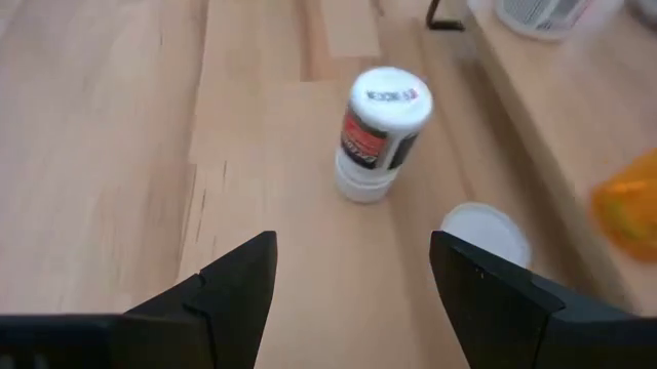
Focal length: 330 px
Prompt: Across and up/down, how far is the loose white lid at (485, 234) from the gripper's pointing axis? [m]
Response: The sideways and vertical offset from the gripper's axis to the loose white lid at (485, 234) is 0.075 m to the right and 0.031 m down.

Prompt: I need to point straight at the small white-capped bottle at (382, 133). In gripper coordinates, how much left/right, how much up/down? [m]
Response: To center the small white-capped bottle at (382, 133) on the tool axis, the gripper moves 0.011 m to the right and 0.029 m up.

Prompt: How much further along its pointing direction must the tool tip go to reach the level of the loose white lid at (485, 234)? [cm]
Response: The loose white lid at (485, 234) is 6.2 cm ahead.

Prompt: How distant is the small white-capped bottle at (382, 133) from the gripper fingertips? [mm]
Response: roughly 46 mm

